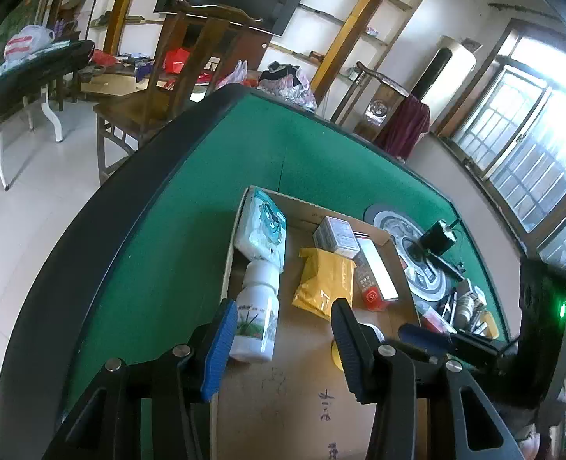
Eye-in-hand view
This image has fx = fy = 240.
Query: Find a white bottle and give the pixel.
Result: (x=255, y=312)
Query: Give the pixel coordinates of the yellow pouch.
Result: (x=326, y=281)
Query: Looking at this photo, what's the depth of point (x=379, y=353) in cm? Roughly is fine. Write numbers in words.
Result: Seven centimetres
